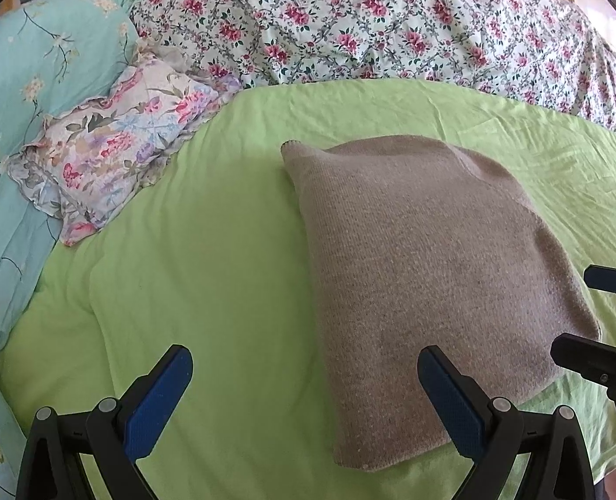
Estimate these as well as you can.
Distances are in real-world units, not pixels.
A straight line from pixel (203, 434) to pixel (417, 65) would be 69.5 centimeters long.
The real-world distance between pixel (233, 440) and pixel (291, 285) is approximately 14.3 centimeters.
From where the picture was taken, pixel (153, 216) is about 33.7 centimeters away.
